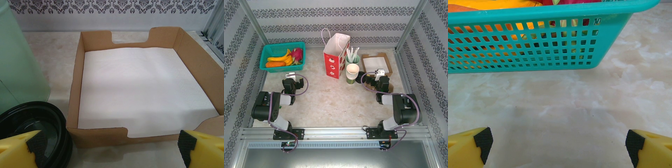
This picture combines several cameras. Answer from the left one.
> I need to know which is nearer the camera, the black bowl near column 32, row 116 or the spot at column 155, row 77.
the black bowl near column 32, row 116
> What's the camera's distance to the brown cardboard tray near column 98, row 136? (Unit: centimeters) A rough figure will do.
15 cm
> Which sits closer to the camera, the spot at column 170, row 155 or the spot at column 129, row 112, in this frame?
the spot at column 170, row 155
